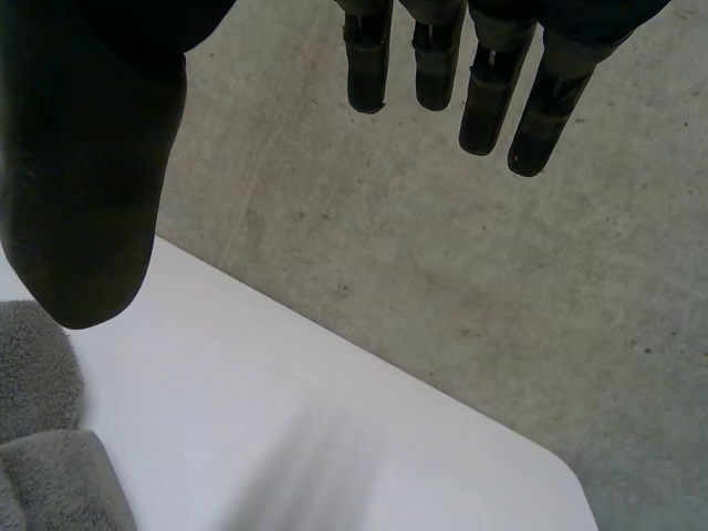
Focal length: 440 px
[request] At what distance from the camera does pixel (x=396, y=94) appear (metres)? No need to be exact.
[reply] 0.63
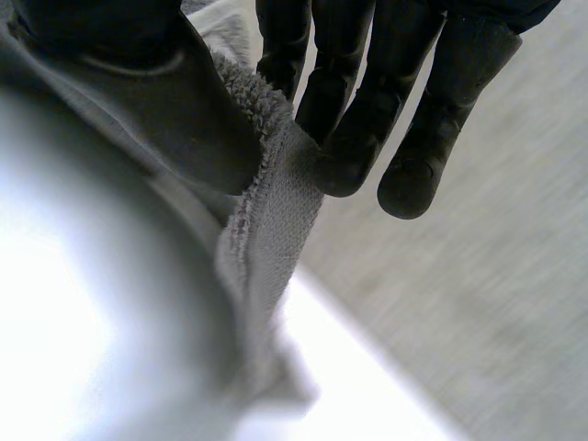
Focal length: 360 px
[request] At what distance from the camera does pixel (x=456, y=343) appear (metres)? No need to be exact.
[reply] 0.53
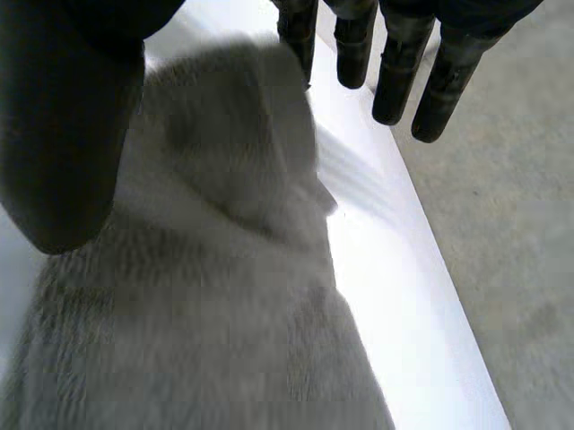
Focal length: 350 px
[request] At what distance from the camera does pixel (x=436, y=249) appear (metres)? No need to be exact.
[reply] 0.65
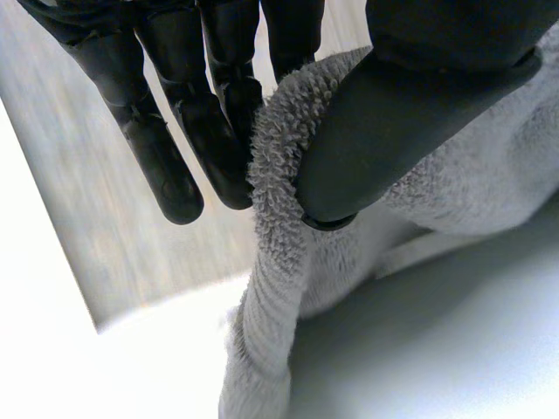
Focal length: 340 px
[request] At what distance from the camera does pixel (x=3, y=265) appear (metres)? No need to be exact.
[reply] 0.44
